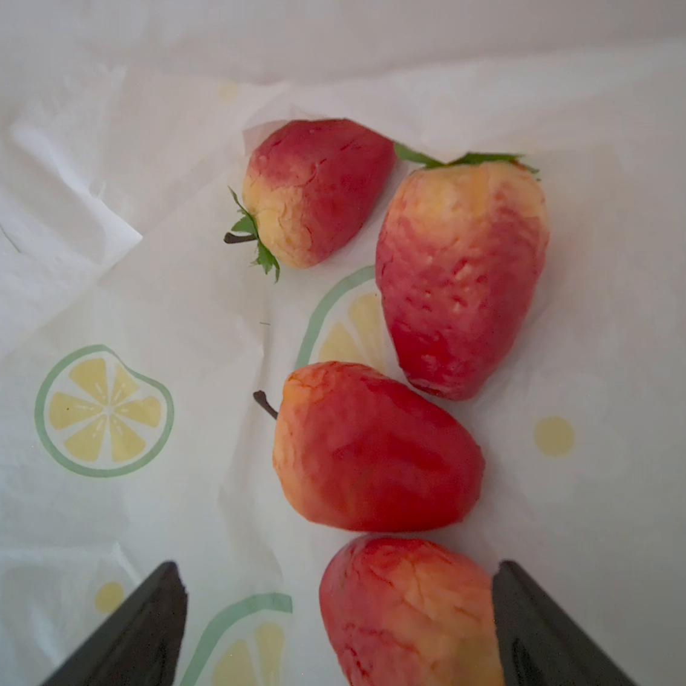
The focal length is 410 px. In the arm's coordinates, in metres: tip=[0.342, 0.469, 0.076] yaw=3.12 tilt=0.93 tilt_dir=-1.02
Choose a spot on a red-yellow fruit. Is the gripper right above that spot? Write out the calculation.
Red-yellow fruit: pixel (378, 464)
Spot straight below the gripper: (387, 570)
Gap right in the image ≈ -0.003 m
Gap up in the image ≈ 0.028 m
Image right, in the arm's axes = (cos(yaw), sin(yaw)) = (cos(3.12), sin(3.12)) = (-1.000, 0.022)
Image up, in the arm's axes = (-sin(yaw), cos(yaw)) = (-0.022, -1.000)
Move = gap right × image right + gap up × image up = -0.003 × (-1.000, 0.022) + 0.028 × (-0.022, -1.000) = (0.002, -0.028) m
New position = tip + move = (0.342, 0.469) + (0.002, -0.028) = (0.344, 0.441) m
Length of the move = √(0.002² + (-0.028)²) = 0.028 m
Lined up (within 0.02 m)? 0.028 ≥ 0.02, so no
